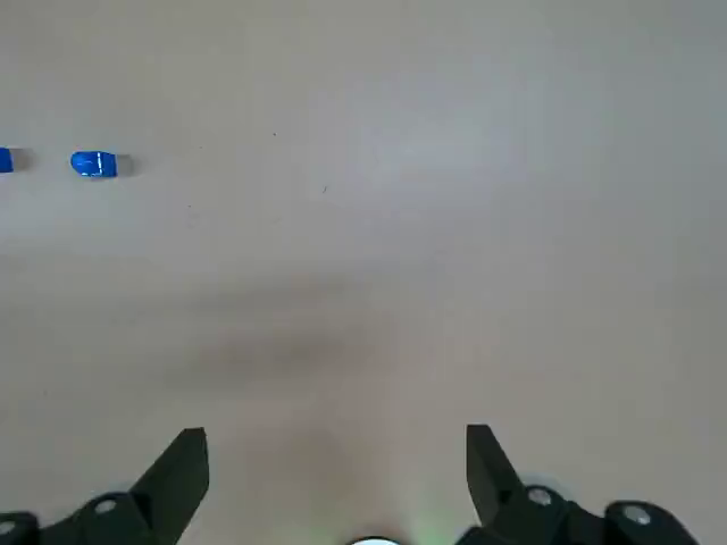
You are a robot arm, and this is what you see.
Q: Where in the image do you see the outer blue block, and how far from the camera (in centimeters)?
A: [92, 164], 56.1 cm
